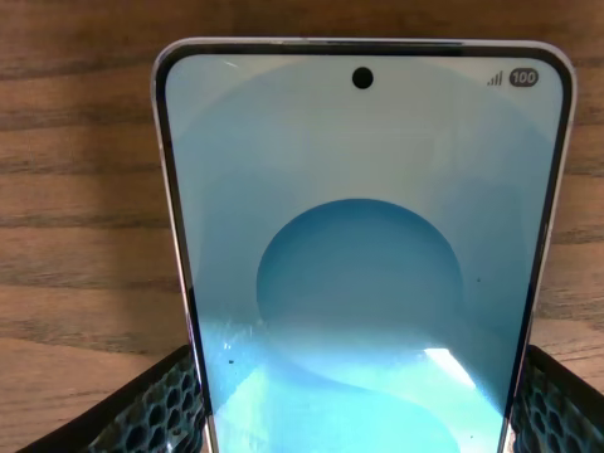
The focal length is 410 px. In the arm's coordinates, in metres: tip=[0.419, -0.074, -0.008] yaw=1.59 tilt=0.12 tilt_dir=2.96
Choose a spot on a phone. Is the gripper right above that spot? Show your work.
Phone: at (365, 151)
Going straight down, the gripper lands at: (348, 372)
Error right in the image ≈ 0.003 m
Error up in the image ≈ 0.052 m
Image right, in the arm's axes = (cos(yaw), sin(yaw)) = (cos(1.59), sin(1.59)) = (-0.019, 1.000)
Image up, in the arm's axes = (-sin(yaw), cos(yaw)) = (-1.000, -0.019)
Move = error right · image right + error up · image up = 0.003 · (-0.019, 1.000) + 0.052 · (-1.000, -0.019) = (-0.052, 0.002) m
Target = tip + move = (0.419, -0.074) + (-0.052, 0.002) = (0.367, -0.072) m
Distance to move = √((-0.052)² + 0.002²) = 0.052 m
Lined up (within 0.02 m)? 0.052 ≥ 0.02, so no
